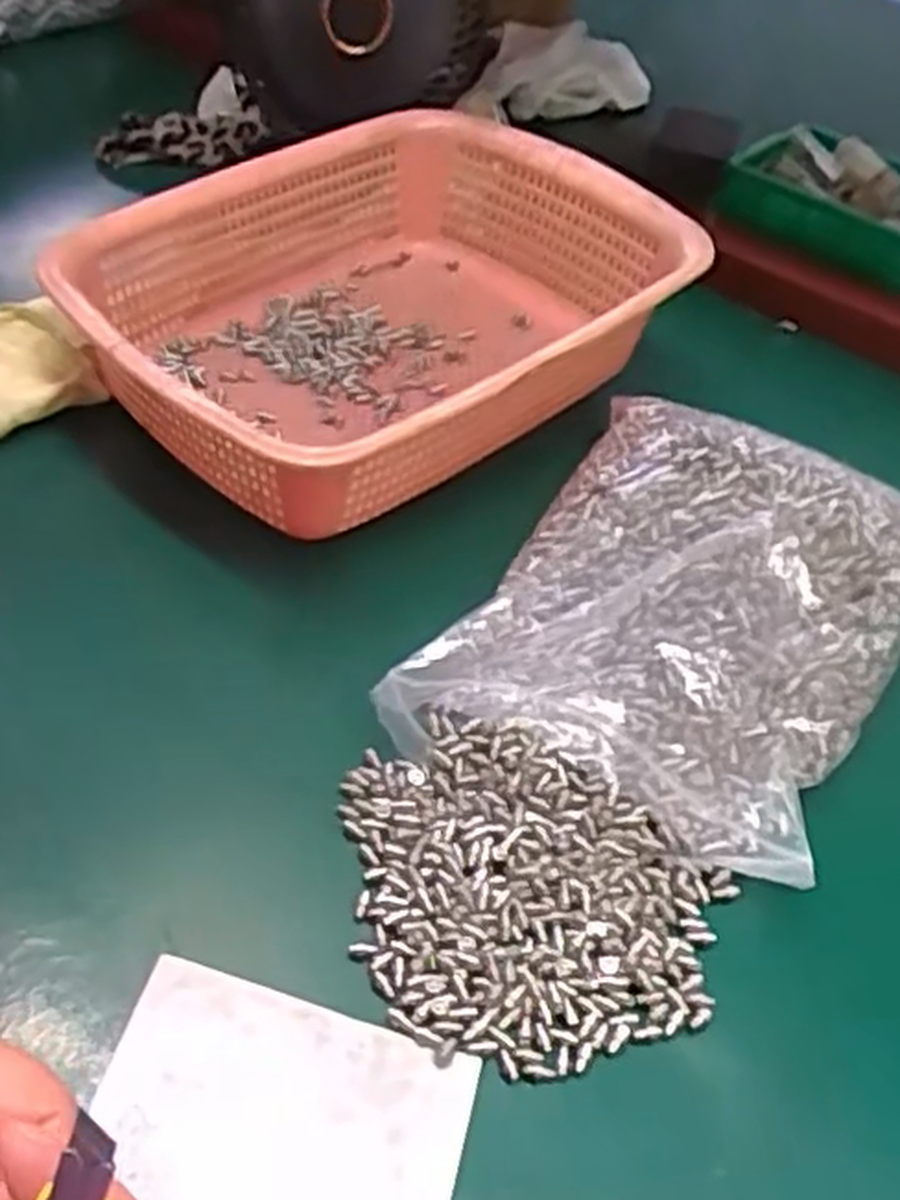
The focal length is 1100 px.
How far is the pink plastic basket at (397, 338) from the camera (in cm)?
56.0
